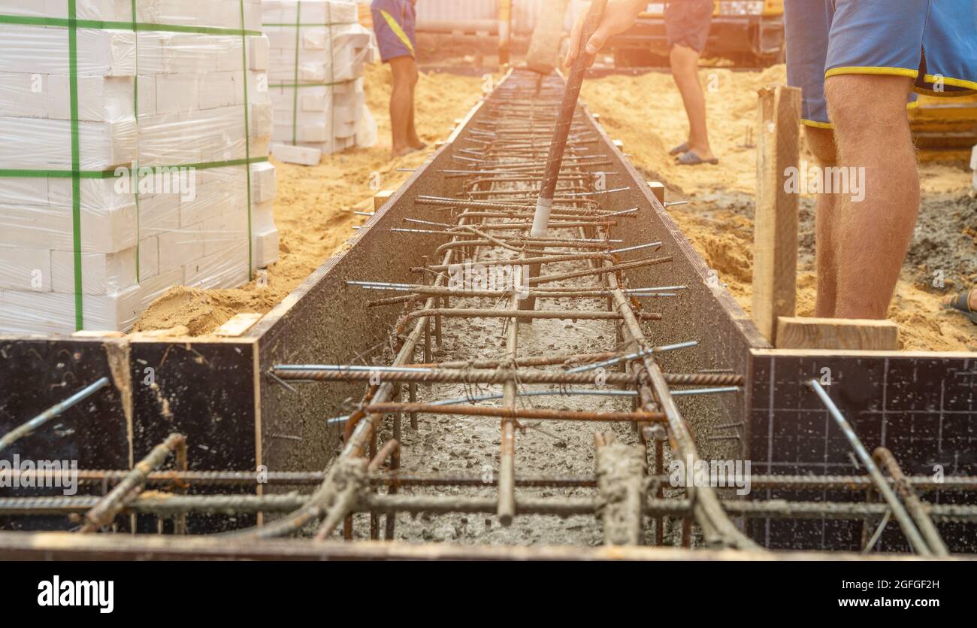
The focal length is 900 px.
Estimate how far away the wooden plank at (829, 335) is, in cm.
185.9
